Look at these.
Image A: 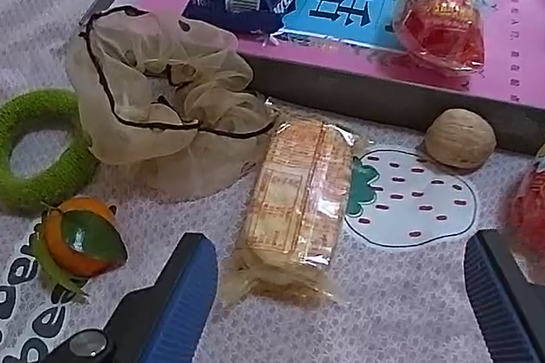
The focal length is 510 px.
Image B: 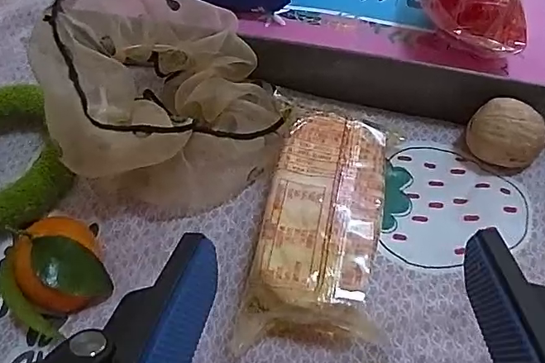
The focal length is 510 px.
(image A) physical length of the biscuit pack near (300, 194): 81 mm
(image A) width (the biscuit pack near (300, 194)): 40 mm
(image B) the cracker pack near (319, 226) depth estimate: 159 mm
